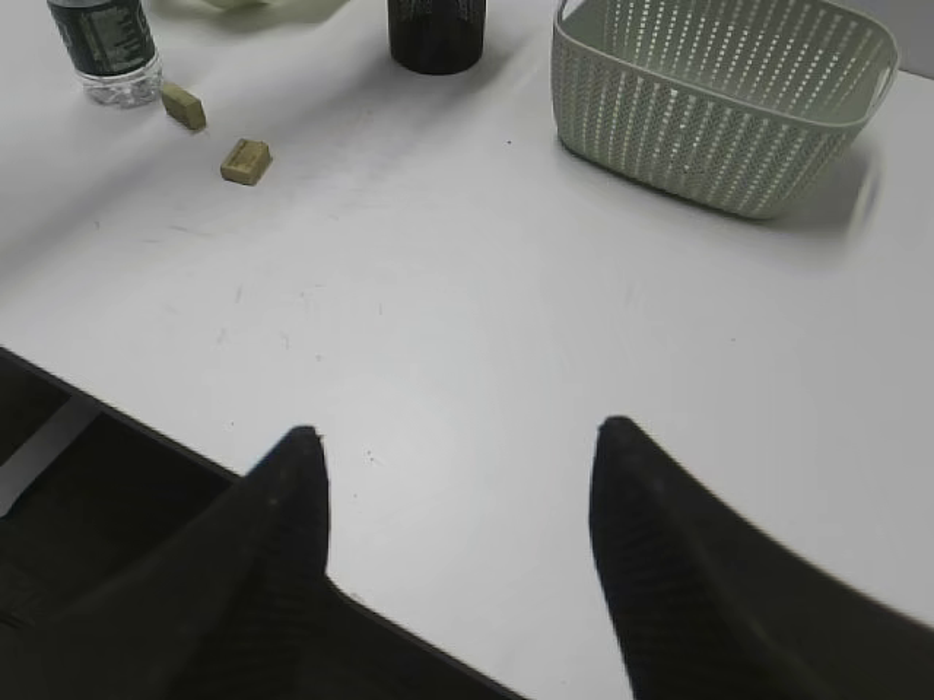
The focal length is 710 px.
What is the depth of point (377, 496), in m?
0.354
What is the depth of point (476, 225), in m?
0.472
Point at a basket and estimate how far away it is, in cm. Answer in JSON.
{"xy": [721, 102], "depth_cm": 41.8}
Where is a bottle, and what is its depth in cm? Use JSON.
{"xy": [105, 32], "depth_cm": 48.6}
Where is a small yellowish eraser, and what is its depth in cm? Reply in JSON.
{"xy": [248, 161], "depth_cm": 48.3}
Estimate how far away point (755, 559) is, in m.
0.078
